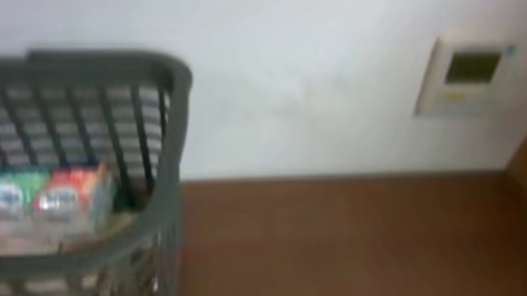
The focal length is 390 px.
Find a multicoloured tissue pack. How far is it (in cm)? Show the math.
Position in the image: (44, 205)
Edges: (7, 172), (11, 237)
Size in pixels = √((11 − 7)² + (237 − 172)²) = 65 px
Real size ≈ 6.5 cm
Depth = focal length × real size / size in pixels = 390 × 6.5 / 65 = 39.0 cm
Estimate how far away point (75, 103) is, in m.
0.463
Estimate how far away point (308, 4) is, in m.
0.523
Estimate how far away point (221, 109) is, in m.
0.618
